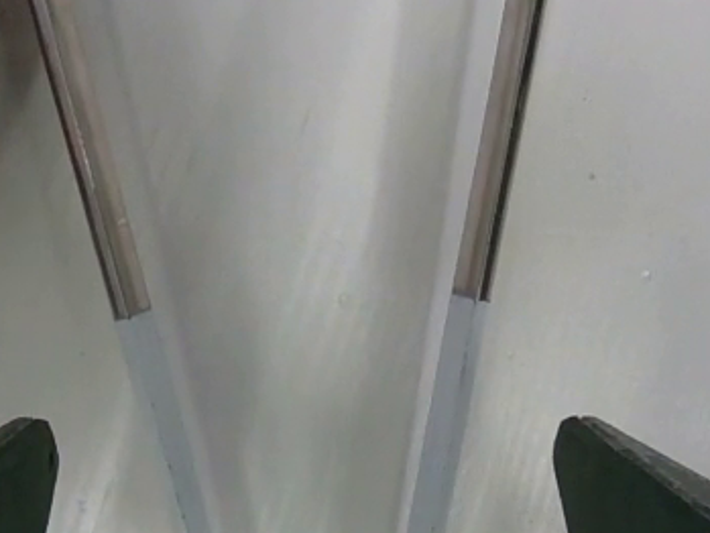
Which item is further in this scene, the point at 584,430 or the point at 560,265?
the point at 560,265

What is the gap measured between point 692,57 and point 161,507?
0.494 ft

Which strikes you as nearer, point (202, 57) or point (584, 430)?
point (584, 430)

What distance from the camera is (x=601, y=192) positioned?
7.66 inches

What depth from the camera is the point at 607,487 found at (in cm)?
12.4

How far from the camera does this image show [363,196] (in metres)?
0.19

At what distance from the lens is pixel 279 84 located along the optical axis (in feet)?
0.62

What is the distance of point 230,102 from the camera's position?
0.19m

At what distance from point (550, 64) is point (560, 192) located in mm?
27

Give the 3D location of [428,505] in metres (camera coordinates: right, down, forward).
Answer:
(0.016, 0.053, 0.192)

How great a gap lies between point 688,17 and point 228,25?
0.322 feet

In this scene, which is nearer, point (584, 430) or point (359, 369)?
point (584, 430)

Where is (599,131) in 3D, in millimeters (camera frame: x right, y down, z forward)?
(52, -29, 195)

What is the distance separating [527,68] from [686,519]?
0.388 feet

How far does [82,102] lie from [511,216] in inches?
3.72

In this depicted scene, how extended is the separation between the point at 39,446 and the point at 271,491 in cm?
6.3

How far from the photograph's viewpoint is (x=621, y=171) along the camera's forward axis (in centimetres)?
19.5

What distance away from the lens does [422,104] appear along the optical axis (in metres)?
0.19

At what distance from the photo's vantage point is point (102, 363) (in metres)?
0.19

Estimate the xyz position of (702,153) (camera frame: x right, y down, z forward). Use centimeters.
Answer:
(7.5, -2.4, 19.6)

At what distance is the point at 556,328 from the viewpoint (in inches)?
7.64
